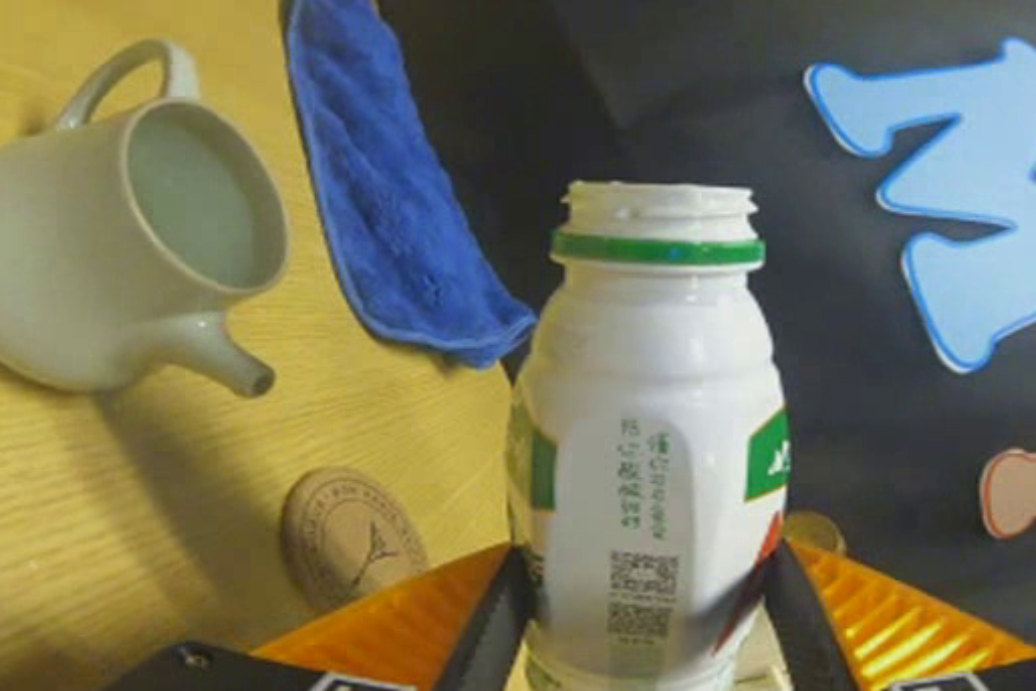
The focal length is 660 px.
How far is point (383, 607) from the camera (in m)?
0.116
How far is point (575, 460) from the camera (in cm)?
11.4
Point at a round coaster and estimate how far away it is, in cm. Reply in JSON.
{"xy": [339, 565], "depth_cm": 23.2}
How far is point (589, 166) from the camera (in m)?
0.599
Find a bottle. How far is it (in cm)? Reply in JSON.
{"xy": [645, 430], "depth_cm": 10.9}
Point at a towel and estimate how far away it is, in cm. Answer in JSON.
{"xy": [430, 299], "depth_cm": 39.6}
